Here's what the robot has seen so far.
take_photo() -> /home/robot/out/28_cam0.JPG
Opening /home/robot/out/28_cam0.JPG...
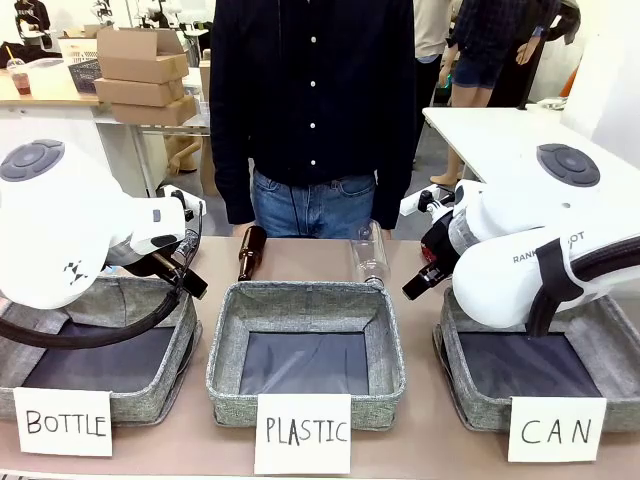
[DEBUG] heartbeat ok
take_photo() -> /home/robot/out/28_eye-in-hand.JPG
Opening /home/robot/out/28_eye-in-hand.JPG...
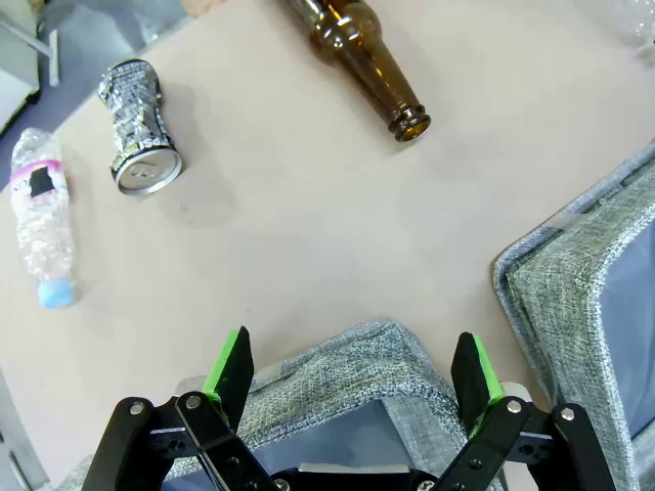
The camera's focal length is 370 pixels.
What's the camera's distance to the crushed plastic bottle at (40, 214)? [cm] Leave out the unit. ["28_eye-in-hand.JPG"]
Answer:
27
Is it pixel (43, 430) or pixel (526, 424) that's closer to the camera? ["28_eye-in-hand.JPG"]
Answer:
pixel (526, 424)
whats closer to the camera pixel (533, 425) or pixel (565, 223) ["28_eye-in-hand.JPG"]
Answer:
pixel (533, 425)
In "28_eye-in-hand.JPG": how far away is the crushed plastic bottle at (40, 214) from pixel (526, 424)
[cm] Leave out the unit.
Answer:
37
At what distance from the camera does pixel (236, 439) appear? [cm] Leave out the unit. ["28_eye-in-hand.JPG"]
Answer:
8
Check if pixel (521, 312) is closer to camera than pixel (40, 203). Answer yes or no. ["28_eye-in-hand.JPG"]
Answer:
yes
